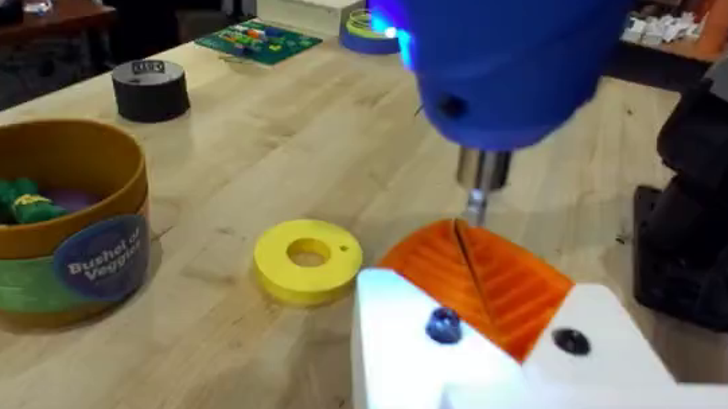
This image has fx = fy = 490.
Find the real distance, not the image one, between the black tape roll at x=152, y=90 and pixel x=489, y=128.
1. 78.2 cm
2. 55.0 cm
2

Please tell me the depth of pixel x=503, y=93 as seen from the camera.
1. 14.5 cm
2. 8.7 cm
2

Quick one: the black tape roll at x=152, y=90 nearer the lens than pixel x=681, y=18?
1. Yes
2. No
1

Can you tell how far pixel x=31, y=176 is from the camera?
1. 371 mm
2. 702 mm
1

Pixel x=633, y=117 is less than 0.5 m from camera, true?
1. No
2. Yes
1

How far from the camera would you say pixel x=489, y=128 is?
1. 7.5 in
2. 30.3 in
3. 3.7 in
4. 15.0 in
3

